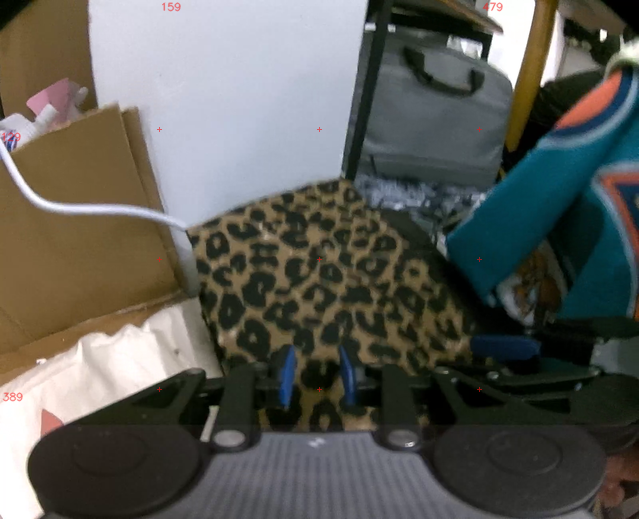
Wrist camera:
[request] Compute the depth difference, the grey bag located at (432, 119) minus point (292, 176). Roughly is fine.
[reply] The gap is 18 cm.
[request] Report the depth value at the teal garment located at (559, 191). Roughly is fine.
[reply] 19 cm, roughly.
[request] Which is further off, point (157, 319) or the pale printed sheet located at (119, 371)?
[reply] Point (157, 319), it's more distant.
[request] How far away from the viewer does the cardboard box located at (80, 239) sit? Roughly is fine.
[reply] 21 cm from the camera.
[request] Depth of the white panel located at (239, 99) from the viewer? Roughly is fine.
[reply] 22 cm.
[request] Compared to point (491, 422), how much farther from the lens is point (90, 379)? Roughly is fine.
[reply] Depth difference is 16 cm.
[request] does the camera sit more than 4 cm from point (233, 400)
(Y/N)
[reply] Y
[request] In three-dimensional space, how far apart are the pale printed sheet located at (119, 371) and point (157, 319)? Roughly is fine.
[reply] 6 cm or so.
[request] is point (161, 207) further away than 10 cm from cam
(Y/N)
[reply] Y
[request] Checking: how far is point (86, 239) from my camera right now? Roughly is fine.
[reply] The camera is 22 cm from point (86, 239).
